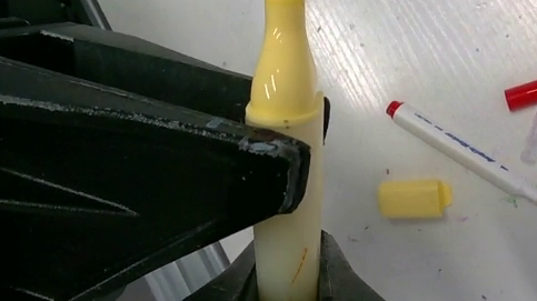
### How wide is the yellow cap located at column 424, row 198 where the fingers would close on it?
0.9 in.

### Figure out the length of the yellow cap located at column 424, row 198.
1.8 in.

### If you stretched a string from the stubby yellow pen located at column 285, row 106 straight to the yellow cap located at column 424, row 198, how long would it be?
8.0 in.

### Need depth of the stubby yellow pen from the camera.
3.2 in.

